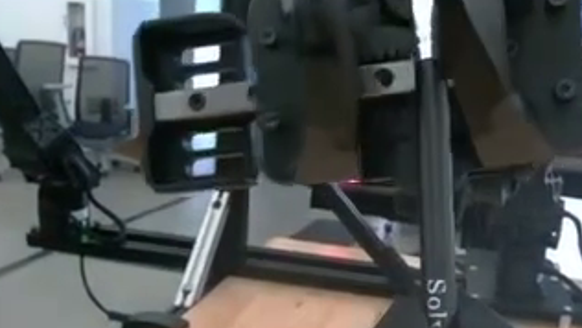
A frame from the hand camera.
Looking at pixel 69,45 and pixel 69,148, the camera sits closer to pixel 69,148.
Looking at pixel 535,281 and pixel 498,32, the camera sits closer to pixel 498,32.
Looking at pixel 575,54 and pixel 229,271, the camera sits closer to pixel 575,54.
As far as I can tell, pixel 4,8 is five hundred twenty-eight centimetres from the camera.
The Euclidean distance from pixel 69,45 to pixel 69,148 measures four hundred eighty-seven centimetres.
